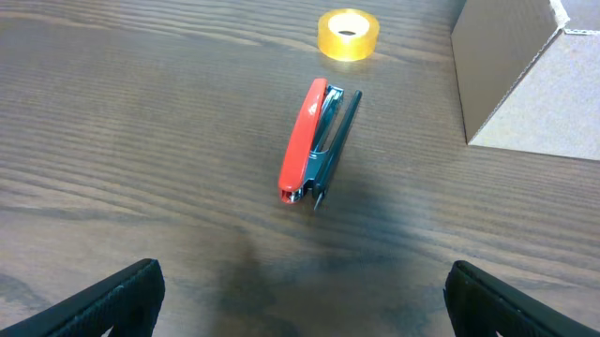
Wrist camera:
Pointing the TCP at the yellow tape roll at 349,26 means moving it in the image up.
Seen from the wrist camera, the yellow tape roll at 349,26 is offset from the fingertips by 4.4 cm right.
